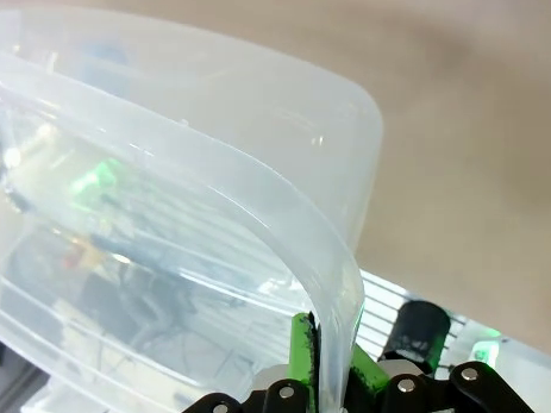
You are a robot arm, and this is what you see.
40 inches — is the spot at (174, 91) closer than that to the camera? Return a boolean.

True

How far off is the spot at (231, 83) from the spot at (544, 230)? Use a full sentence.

The straight-line distance between the spot at (544, 230) and the spot at (231, 83) is 11.1 inches.

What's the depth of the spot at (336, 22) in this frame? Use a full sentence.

The range from the camera to the spot at (336, 22) is 11.9 inches.

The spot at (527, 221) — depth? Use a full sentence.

The spot at (527, 221) appears at a camera distance of 11.6 inches.

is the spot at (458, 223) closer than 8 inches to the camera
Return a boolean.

False

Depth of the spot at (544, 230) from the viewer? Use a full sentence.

The camera sees the spot at (544, 230) at a depth of 11.4 inches.

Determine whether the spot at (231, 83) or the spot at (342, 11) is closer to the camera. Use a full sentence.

Looking at the spot at (231, 83) and the spot at (342, 11), the camera sits closer to the spot at (342, 11).

